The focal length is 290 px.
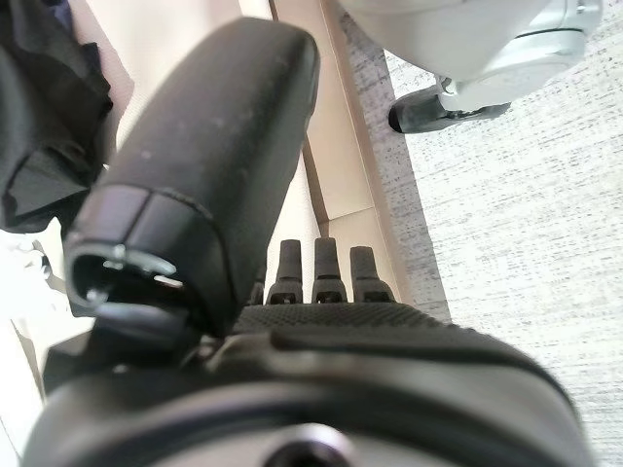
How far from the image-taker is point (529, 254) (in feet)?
2.061

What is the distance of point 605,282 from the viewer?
0.577 metres

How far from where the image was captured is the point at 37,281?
16.60 inches

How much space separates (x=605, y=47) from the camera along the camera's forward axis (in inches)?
19.83

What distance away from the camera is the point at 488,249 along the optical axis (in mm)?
662

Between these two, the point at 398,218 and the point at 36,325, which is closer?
the point at 36,325

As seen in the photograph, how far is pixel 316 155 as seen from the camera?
1.554 ft

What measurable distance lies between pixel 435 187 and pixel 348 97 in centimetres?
34.0

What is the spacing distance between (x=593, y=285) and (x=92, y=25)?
0.934m

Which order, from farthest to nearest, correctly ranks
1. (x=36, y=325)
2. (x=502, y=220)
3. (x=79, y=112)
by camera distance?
(x=502, y=220)
(x=36, y=325)
(x=79, y=112)

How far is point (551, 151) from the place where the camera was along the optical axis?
575mm

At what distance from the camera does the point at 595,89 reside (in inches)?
20.64

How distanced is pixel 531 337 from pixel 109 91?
0.909 metres

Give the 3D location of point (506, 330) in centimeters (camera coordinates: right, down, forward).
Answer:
(50.7, 23.2, 68.3)

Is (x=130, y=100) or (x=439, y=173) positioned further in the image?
(x=439, y=173)

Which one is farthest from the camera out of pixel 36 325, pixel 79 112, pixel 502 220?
pixel 502 220

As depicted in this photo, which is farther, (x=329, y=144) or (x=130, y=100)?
(x=329, y=144)

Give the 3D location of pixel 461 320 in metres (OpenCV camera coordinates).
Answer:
(0.425, 0.221, 0.722)

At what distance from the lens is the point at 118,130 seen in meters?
0.336

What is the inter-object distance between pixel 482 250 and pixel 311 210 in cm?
47.0

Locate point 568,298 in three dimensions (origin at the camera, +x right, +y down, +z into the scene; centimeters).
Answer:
(58.9, 14.3, 61.3)

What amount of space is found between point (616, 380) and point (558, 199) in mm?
420

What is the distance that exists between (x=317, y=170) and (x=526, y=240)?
494 mm
